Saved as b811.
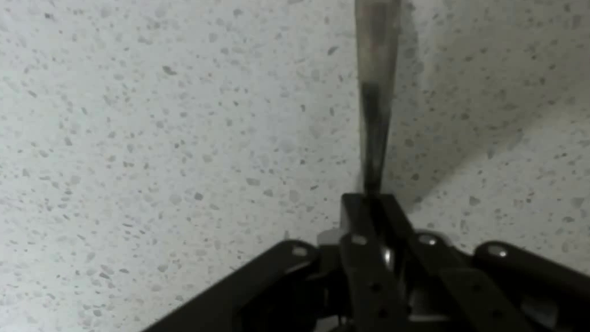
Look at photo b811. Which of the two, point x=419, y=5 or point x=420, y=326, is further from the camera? point x=419, y=5
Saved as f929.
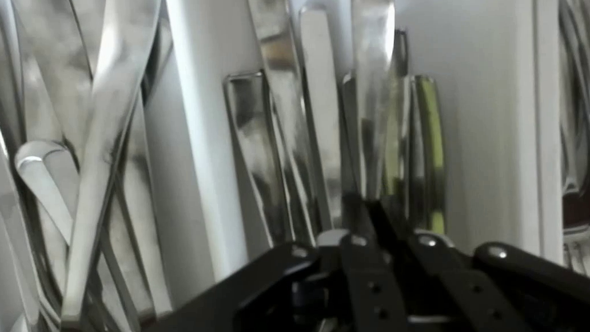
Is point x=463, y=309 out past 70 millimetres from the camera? yes
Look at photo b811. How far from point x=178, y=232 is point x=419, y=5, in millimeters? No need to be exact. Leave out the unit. 130
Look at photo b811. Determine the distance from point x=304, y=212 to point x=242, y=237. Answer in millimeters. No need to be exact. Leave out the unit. 29
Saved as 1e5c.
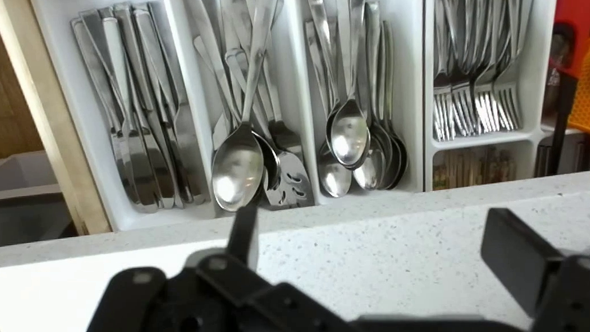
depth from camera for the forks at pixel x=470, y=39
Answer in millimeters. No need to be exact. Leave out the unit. 448
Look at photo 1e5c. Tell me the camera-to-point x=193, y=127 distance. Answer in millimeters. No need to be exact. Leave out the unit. 470
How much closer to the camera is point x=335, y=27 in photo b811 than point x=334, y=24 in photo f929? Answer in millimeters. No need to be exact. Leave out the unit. 25
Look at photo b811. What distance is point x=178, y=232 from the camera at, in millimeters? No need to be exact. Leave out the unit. 176
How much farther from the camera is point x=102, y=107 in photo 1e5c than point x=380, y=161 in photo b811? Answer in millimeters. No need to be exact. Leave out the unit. 304
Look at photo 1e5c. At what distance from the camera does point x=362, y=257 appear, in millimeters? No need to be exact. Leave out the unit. 379
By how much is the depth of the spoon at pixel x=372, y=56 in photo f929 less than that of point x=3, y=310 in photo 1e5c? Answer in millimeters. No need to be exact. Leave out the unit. 215
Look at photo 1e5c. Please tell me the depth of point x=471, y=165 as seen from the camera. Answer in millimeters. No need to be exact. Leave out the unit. 493
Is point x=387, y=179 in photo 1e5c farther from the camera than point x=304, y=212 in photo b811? yes
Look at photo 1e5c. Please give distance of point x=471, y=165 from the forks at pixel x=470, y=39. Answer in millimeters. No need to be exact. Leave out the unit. 142
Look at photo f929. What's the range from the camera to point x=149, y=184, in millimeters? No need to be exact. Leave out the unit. 183
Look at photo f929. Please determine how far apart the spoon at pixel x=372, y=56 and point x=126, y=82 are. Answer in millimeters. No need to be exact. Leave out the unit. 103
